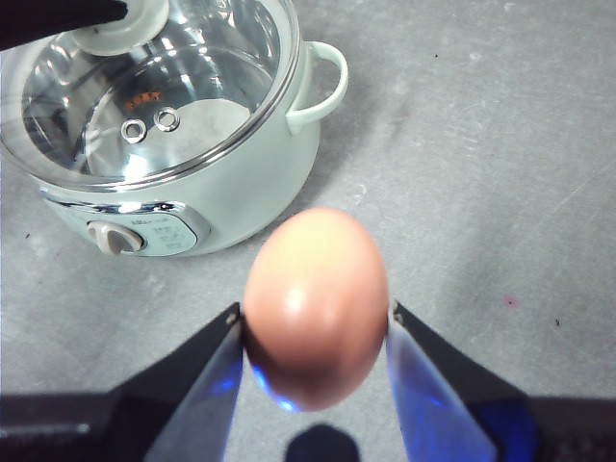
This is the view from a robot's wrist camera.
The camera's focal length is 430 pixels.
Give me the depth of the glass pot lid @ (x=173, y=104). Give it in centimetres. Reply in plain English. Measured from the camera, the glass pot lid @ (x=173, y=104) is 45.0 cm away.
